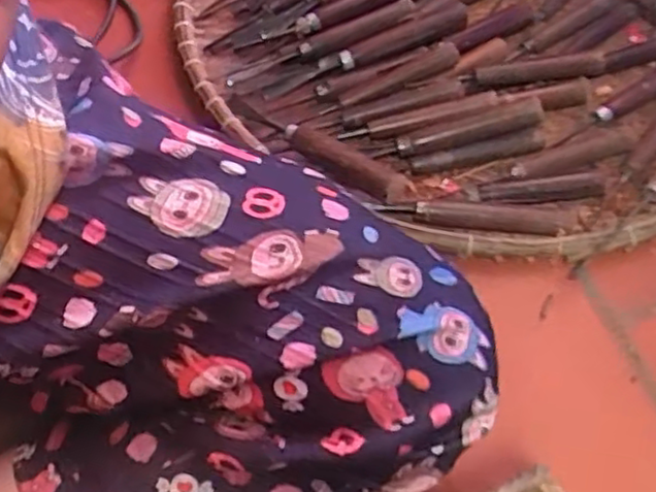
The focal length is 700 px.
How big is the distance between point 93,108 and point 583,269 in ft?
1.131

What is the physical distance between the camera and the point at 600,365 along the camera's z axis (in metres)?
0.481

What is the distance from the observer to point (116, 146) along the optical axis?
344mm

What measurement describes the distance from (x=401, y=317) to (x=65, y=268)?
166 mm

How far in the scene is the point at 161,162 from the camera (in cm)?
35.4

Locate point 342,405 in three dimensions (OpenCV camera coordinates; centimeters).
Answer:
(0.7, 7.7, 34.6)

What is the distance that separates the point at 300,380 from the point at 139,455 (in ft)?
0.330

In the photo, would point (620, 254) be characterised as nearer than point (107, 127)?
No

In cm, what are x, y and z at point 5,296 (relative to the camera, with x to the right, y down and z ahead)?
(-15.6, 2.4, 34.2)

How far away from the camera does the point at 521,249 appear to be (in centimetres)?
49.9

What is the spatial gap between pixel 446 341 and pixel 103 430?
193mm

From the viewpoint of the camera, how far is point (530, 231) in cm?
51.0

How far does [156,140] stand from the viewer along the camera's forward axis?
0.357 m

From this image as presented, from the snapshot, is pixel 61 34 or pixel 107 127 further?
pixel 61 34

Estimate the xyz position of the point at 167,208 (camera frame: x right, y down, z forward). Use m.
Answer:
(-0.080, -0.019, 0.349)

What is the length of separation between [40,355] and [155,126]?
0.128 metres

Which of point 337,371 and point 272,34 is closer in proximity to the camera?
point 337,371

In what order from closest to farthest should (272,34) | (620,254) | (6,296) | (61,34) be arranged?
(6,296) → (61,34) → (620,254) → (272,34)

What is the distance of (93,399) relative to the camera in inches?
14.28

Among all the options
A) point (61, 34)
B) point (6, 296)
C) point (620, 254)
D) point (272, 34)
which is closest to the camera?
point (6, 296)

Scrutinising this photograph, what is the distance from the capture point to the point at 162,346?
1.156 feet

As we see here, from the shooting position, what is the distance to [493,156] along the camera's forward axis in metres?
0.543

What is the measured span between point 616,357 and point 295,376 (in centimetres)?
25.4
